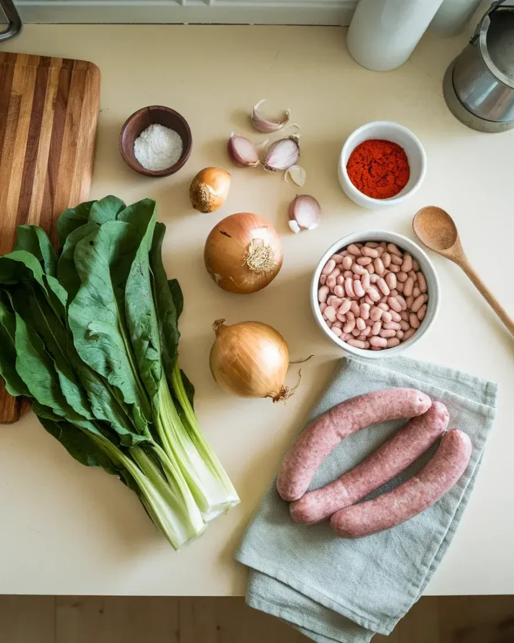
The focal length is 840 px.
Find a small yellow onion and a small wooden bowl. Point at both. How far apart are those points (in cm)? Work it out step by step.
Small yellow onion: at (250, 360), depth ≈ 80.5 cm
Small wooden bowl: at (145, 123), depth ≈ 86.1 cm
Offset in the image plane ≈ 26.3 cm
Depth offset = 86.1 - 80.5 = 5.6 cm
Total distance = sqrt(offset in the image plane^2 + depth offset^2) = sqrt(26.3^2 + 5.6^2) = 26.9 cm
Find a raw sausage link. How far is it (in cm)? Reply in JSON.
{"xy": [340, 430], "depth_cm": 82.4}
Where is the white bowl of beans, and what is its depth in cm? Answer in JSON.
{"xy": [374, 293], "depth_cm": 83.1}
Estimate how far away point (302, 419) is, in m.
0.861
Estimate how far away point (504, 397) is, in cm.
87.2
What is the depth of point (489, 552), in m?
0.858
